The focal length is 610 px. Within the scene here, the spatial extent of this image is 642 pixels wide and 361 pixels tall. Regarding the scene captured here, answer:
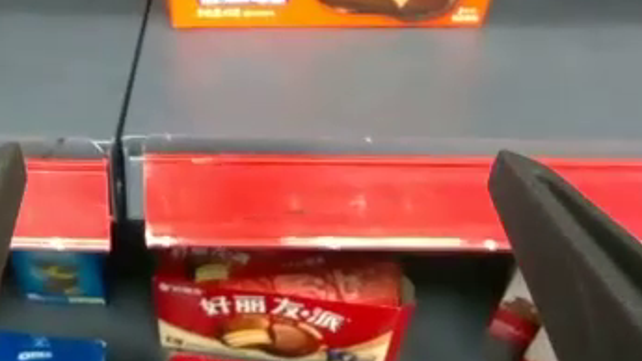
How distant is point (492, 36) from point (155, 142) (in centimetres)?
18.5

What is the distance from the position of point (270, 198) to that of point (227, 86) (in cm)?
5.9

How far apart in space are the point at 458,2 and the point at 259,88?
0.383 feet

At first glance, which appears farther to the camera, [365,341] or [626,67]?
[365,341]

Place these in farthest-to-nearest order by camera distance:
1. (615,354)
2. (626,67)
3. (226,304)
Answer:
(226,304) > (626,67) > (615,354)

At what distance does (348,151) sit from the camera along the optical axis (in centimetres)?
25.5

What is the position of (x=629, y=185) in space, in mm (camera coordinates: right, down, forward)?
(124, 2, 276)

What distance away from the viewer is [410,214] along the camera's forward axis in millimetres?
263

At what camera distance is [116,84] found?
270 mm

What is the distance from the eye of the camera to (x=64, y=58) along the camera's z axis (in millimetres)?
282

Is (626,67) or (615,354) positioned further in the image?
(626,67)

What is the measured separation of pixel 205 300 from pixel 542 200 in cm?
45.7

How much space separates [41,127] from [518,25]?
0.808 ft

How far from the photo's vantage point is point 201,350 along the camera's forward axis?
57.9cm

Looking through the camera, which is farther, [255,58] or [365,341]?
[365,341]

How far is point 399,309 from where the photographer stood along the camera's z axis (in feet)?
1.730

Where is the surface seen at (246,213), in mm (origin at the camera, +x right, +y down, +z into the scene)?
(-32, 13, 250)

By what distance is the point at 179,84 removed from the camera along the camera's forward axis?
0.893 ft

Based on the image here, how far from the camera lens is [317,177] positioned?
25.0 cm

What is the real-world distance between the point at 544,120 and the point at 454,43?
0.065 m

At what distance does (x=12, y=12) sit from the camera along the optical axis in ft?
1.019

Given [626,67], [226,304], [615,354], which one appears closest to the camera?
[615,354]

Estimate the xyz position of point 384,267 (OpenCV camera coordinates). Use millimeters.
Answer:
(52, 76, 553)
